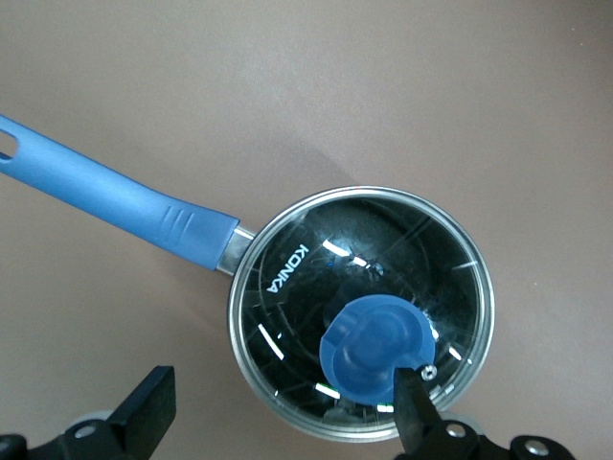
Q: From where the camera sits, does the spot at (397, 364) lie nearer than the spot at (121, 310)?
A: yes
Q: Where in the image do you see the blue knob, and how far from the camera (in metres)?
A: (377, 347), 0.202 metres
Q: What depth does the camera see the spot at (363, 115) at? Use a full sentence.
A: By my estimate, the spot at (363, 115) is 0.307 metres from the camera.
